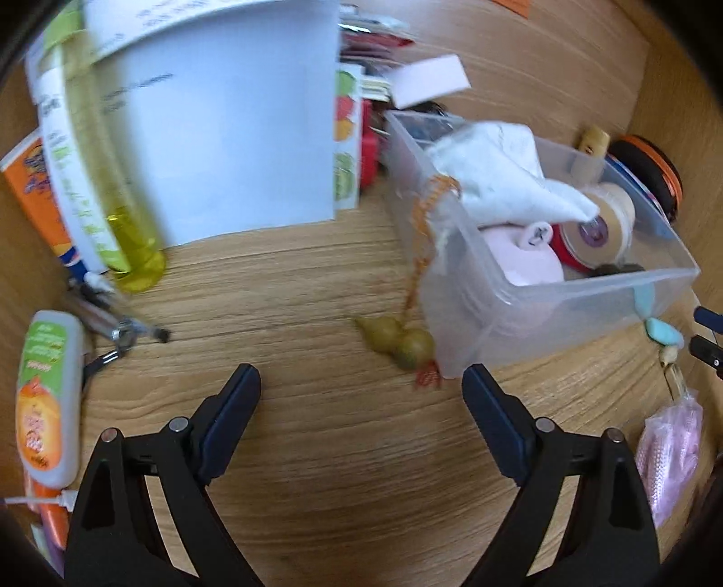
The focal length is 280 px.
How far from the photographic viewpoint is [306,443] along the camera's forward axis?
10.3cm

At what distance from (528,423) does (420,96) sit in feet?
0.72

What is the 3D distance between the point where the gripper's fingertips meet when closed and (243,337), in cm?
6.1

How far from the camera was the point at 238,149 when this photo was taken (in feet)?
0.44

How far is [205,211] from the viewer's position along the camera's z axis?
16.0 cm

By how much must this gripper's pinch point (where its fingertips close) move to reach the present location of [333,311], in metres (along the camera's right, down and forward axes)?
(-0.014, -0.026, 0.015)

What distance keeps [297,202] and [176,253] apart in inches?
3.77

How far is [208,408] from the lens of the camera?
0.08 metres

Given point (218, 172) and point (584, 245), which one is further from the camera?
point (584, 245)

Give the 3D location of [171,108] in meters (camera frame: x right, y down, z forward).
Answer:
(-0.103, -0.101, 0.099)

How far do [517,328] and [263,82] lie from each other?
0.525 feet

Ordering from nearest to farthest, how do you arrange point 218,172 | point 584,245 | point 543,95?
point 218,172 < point 584,245 < point 543,95

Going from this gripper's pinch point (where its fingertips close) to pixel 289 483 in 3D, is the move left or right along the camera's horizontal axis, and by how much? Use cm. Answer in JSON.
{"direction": "left", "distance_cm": 2.9}

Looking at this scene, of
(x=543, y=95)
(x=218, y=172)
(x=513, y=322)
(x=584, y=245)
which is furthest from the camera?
(x=543, y=95)

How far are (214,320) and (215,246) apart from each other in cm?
6.2

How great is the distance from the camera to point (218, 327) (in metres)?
0.13

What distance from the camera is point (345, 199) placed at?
19.4 cm

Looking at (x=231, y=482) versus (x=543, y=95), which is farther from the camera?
(x=543, y=95)

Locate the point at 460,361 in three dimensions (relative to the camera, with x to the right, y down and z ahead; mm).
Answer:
(41, 28, 108)

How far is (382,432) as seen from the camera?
10.8cm

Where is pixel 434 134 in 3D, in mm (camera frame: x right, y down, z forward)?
(53, -116, 173)

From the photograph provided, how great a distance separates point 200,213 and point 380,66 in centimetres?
15.4

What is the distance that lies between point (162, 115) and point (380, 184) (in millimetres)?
178

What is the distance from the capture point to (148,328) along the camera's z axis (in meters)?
0.12

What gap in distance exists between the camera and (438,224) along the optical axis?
0.325 feet

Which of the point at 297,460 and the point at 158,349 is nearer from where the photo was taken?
the point at 297,460

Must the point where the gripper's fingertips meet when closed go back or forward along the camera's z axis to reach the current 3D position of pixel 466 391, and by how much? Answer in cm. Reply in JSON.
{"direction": "back", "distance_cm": 2.4}
